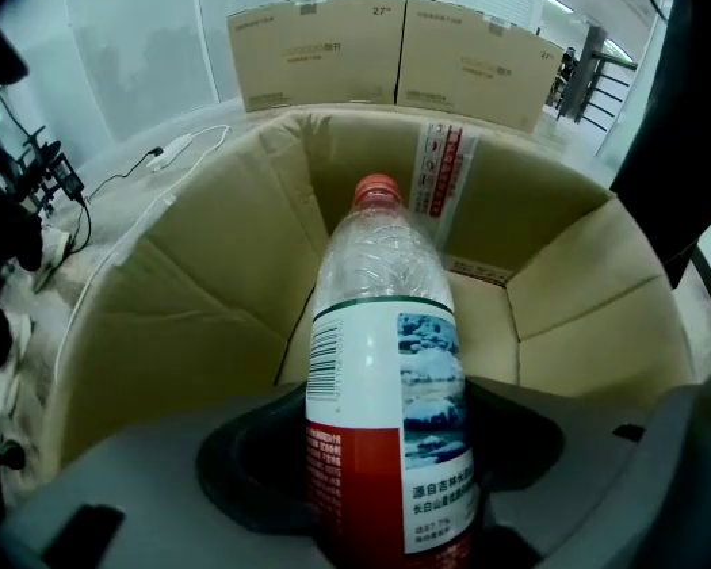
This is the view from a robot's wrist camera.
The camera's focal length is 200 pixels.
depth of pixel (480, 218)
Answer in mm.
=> 157 mm.
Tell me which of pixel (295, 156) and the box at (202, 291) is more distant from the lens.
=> Pixel (295, 156).
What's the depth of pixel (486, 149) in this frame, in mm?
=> 115 mm.
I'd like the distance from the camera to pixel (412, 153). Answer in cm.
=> 13.8 cm.
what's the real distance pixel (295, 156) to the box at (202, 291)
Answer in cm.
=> 12.5 cm.
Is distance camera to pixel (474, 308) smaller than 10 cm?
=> No.
